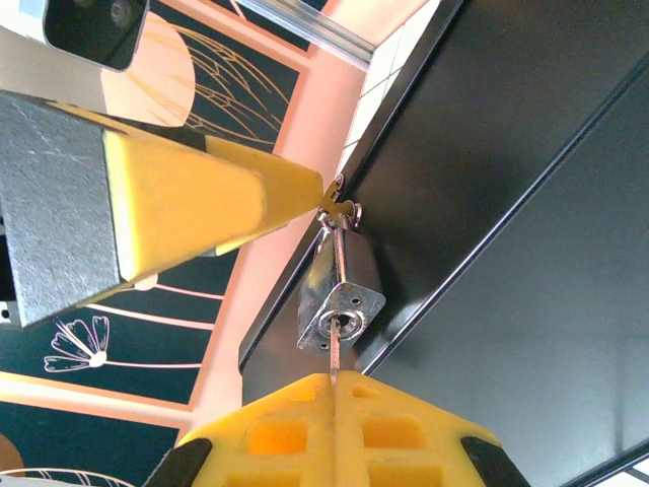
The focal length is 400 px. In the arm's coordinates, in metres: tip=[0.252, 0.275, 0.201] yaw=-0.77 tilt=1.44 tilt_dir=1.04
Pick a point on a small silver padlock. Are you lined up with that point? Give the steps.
Small silver padlock: pixel (341, 284)
Going straight down, the gripper lands at: (400, 413)
Error right in the picture: about 0.007 m (measured in the arm's xy plane; from this camera angle, the point appears left of the landing spot)
Error up in the picture: about 0.029 m
Picture right, in the arm's axes = (cos(yaw), sin(yaw)) = (cos(-0.77), sin(-0.77)) = (0.718, -0.696)
Picture up, in the arm's axes = (-sin(yaw), cos(yaw)) = (0.696, 0.718)
Move = error right * picture right + error up * picture up = 0.007 * (0.718, -0.696) + 0.029 * (0.696, 0.718) = (0.025, 0.016) m
Target = tip + move = (0.252, 0.275) + (0.025, 0.016) = (0.277, 0.291) m
Length of the move = sqrt(0.025^2 + 0.016^2) = 0.030 m
Lined up (within 0.02 m)? 0.030 >= 0.02, so no
